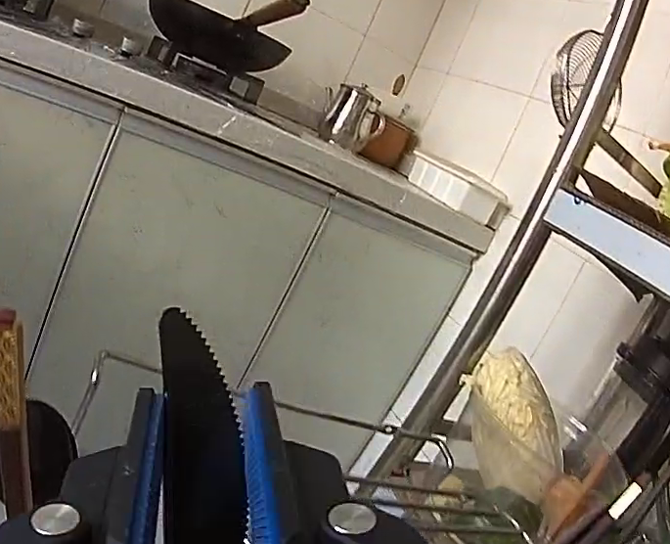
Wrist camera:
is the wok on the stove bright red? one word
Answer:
Black
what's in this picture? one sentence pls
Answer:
A tilted wrist-camera view of a kitchen, with a gripper around a black serrated blade in front of a counter with cabinets and a metal rack holding vegetables.
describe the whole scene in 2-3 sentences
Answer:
It's a tiled kitchen seen at a tilt, with a wok on the stove at upper left and a metal pot, a brown pot and a whitish container further along the counter. Pale cabinet doors run below the counter, and a metal rack on the right holds leafy produce, with a wire strainer near its top. At the bottom, a dark gripper with blue pads is around a black serrated blade pointing up.
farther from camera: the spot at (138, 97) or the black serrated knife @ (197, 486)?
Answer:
the spot at (138, 97)
